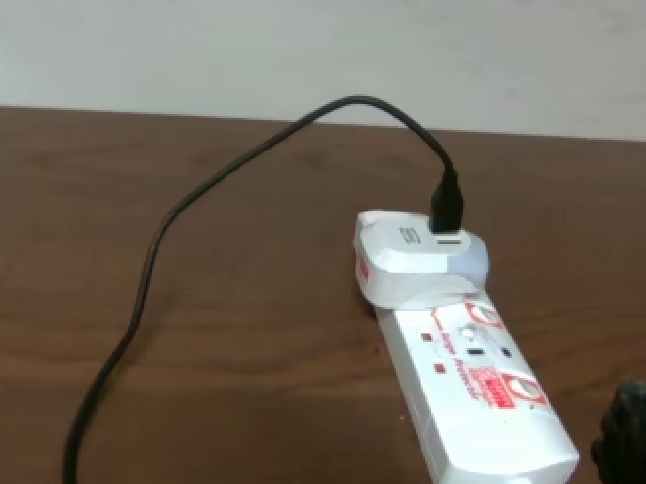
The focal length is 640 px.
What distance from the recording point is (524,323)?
16.00 inches

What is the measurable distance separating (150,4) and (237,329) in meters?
0.327

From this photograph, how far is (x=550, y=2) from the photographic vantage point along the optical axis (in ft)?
1.925

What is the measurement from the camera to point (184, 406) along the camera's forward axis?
314 mm

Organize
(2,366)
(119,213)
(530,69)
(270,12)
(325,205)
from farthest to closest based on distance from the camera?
(530,69) > (270,12) > (325,205) > (119,213) > (2,366)

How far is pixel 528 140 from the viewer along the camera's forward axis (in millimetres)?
651

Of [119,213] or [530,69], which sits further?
[530,69]

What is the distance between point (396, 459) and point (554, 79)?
0.454 m

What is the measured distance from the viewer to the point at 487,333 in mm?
350

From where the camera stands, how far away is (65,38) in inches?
21.46

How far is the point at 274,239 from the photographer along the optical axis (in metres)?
0.449

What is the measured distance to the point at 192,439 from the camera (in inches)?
11.73

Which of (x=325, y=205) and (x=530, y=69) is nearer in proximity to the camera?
(x=325, y=205)

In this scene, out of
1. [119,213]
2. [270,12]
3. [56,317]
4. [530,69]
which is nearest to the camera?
[56,317]

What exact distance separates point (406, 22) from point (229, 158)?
0.204 metres

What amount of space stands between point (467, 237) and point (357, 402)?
0.372ft

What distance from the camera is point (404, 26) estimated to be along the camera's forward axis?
1.906 feet

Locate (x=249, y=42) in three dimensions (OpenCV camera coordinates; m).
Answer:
(-0.067, -0.181, 0.570)

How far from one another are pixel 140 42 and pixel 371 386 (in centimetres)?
38.3

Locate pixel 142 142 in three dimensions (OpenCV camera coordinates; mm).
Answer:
(-159, -88, 550)

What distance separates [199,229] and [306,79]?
219mm

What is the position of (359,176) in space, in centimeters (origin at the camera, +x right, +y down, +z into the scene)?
(3.0, -5.6, 54.4)
